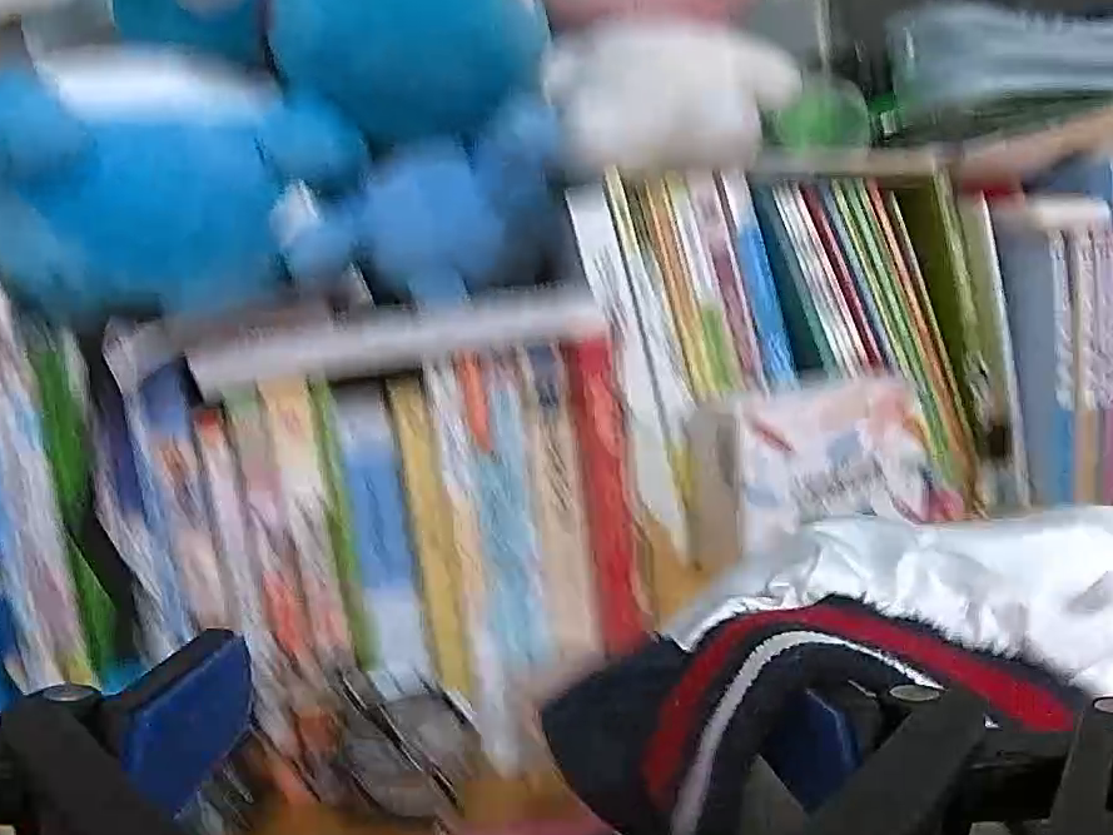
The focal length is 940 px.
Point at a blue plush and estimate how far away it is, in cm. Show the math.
Pixel: (442, 217)
Edge pixels: (297, 279), (551, 180)
Size in the image = sqrt((551 - 297)**2 + (279 - 180)**2) = 273 px
Real size ~ 13.5 cm
Distance = focal length * real size / size in the image = 940 * 13.5 / 273 = 46.5 cm
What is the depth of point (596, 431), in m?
0.436
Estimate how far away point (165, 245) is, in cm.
40.9
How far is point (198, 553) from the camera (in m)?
0.434
